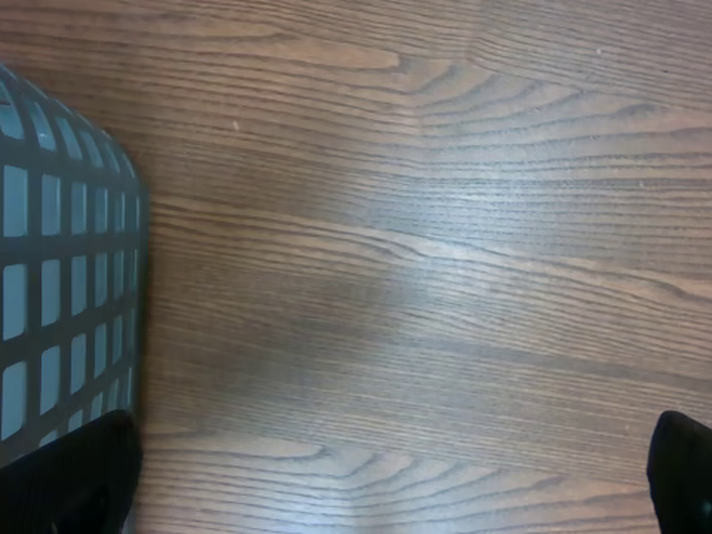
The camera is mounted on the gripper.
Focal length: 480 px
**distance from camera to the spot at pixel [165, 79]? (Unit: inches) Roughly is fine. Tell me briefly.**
The spot at pixel [165, 79] lies at roughly 13 inches from the camera.

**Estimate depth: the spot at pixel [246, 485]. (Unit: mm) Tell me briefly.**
From the lens, the spot at pixel [246, 485] is about 354 millimeters away.

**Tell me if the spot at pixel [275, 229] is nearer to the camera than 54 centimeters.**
yes

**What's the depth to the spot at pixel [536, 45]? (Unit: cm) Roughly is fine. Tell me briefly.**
Along the camera's viewing axis, the spot at pixel [536, 45] is 33 centimeters out.

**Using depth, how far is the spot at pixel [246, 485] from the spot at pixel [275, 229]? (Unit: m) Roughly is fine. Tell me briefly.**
Straight-line distance, the spot at pixel [246, 485] to the spot at pixel [275, 229]: 0.19 meters.

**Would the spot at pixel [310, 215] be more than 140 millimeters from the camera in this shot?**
yes

